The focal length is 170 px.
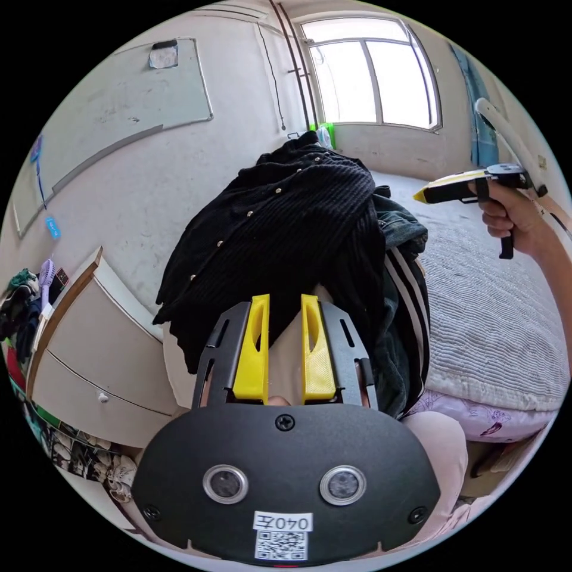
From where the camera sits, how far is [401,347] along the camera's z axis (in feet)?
0.644

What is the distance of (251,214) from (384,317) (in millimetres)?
219

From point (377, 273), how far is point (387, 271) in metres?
0.070

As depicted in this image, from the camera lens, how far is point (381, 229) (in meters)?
0.180

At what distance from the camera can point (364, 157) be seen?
147.8 cm

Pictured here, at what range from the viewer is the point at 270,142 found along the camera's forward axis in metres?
1.105

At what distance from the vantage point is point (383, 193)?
18.29 inches

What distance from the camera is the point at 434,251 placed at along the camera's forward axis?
424 millimetres

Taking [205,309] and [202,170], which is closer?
[205,309]

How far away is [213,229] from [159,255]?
824 millimetres

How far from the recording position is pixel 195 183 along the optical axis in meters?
0.799

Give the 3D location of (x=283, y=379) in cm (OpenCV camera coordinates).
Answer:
(-0.6, 10.8, 19.0)

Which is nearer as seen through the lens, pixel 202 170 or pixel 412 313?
pixel 412 313

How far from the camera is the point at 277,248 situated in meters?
0.195

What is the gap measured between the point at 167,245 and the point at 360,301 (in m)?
1.043

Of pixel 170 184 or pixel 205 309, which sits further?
pixel 170 184

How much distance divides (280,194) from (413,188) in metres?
1.412

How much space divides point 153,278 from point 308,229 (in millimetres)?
1011

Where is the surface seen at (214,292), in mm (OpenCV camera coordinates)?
(-91, 2, 193)

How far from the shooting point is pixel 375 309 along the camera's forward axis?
16.8cm

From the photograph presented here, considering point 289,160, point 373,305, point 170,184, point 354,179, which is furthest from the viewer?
point 170,184

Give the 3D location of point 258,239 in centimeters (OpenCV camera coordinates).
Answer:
(-3.9, -6.5, 20.3)

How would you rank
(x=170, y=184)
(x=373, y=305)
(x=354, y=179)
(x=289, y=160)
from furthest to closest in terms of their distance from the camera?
(x=170, y=184) → (x=289, y=160) → (x=354, y=179) → (x=373, y=305)
